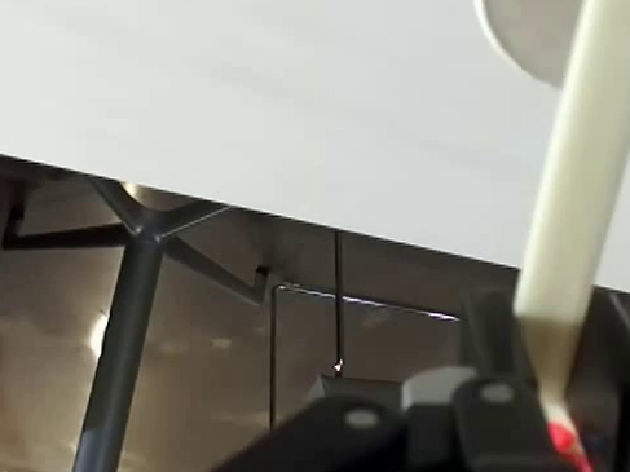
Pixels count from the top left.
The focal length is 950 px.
**distance camera the spoon at <603, 113>**
Approximately 13.6 centimeters.

**Next, the distance between the spoon at <603, 113> and pixel <214, 230>.**
Approximately 169.5 centimeters.

**Guess how far pixel <413, 102> is from the lens.**
Approximately 41.3 centimeters.

